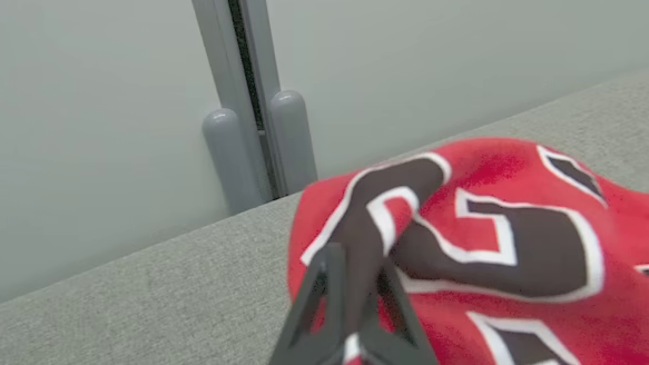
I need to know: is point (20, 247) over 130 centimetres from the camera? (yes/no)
No.
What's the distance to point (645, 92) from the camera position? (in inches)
Approx. 13 inches.
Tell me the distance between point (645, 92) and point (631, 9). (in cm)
Approx. 51 centimetres.
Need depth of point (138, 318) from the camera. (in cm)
Approx. 24 centimetres.
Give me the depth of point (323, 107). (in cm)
Approx. 65 centimetres.
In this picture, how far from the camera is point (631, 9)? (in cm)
Approx. 75 centimetres.
